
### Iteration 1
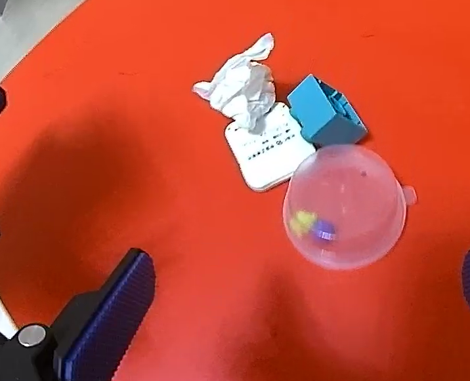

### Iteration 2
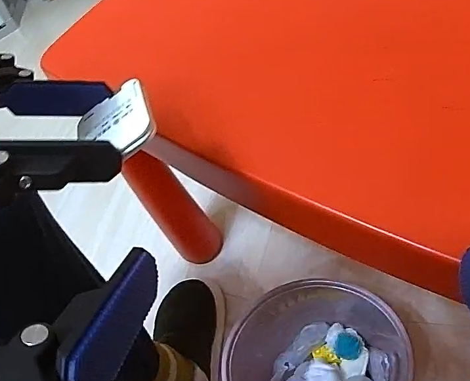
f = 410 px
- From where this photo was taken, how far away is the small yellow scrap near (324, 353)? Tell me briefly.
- The depth is 539 mm.
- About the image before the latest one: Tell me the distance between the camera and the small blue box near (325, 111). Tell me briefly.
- Looks like 187 mm.
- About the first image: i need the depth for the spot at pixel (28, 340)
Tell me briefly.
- The depth is 78 mm.
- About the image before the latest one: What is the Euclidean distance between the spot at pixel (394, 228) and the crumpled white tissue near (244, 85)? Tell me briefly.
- I get 105 mm.
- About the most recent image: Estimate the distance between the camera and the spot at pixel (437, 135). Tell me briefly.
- Close to 207 mm.
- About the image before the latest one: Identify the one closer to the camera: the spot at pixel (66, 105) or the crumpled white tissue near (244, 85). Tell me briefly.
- The crumpled white tissue near (244, 85) is the nearer one.
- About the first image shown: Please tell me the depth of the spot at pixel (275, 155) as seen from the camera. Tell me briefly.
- About 214 mm from the camera.
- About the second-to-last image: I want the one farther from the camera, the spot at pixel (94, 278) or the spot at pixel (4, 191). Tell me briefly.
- That's the spot at pixel (4, 191).
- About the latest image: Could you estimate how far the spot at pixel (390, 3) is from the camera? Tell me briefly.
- I'd say 285 mm.
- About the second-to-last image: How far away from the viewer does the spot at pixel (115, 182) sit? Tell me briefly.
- Maybe 246 mm.
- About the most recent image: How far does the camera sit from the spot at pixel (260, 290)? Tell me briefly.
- I'd say 688 mm.
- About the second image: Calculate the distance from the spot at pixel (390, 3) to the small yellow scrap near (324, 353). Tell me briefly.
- About 464 mm, straight-line.
